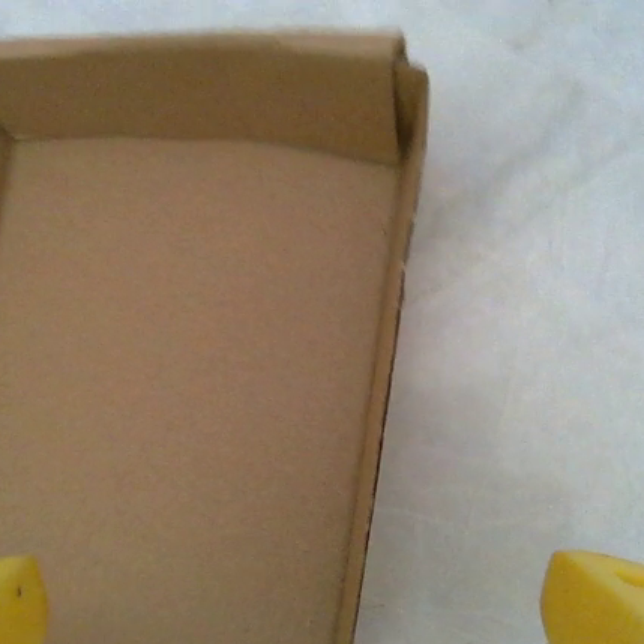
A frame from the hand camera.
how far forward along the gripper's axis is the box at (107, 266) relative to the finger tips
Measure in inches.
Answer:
4.7 in
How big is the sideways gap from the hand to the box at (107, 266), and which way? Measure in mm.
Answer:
left 60 mm
